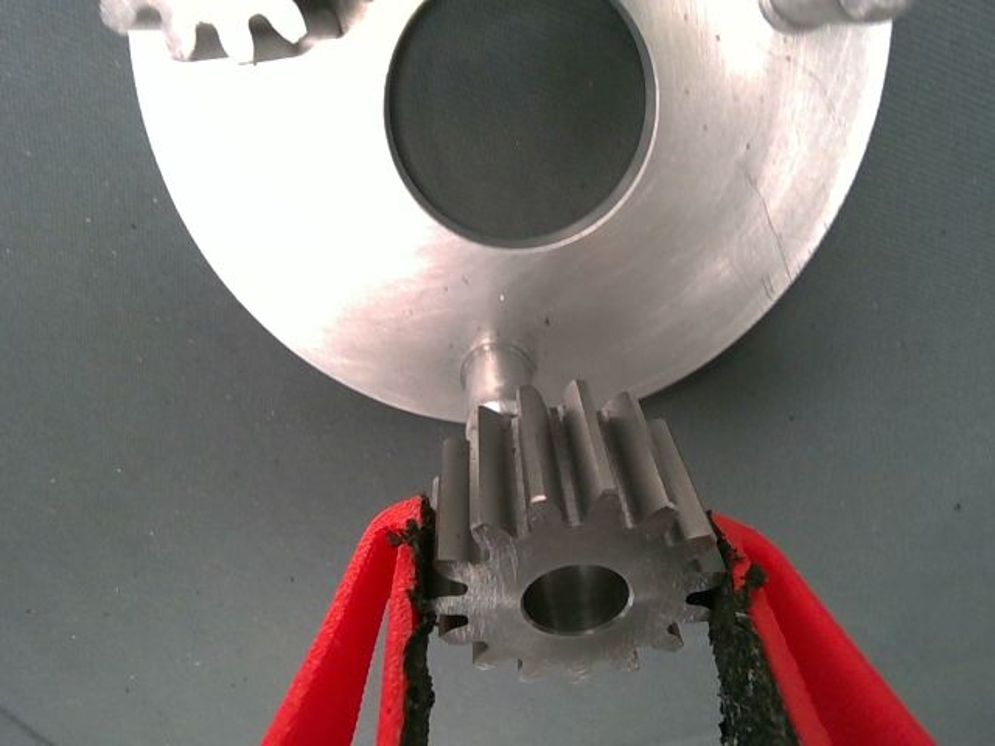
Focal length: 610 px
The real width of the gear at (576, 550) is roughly 0.035 m.
